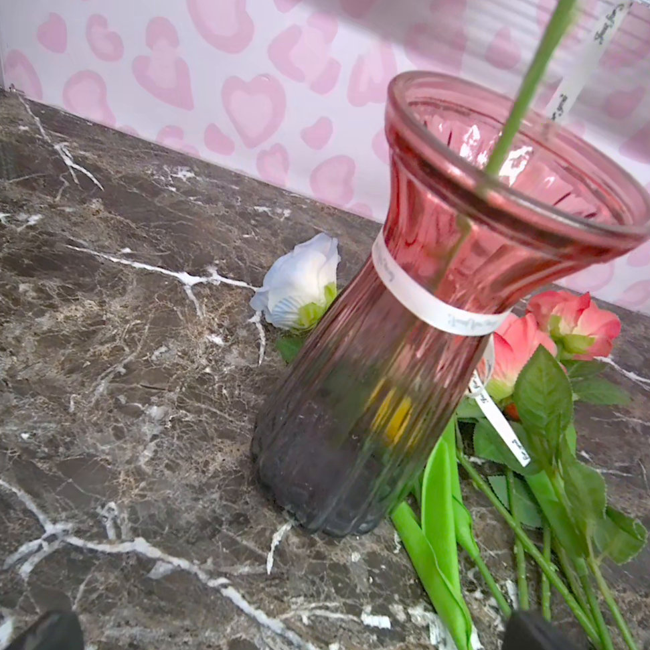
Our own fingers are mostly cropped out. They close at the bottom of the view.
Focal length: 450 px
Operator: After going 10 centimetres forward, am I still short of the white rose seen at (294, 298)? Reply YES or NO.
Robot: YES
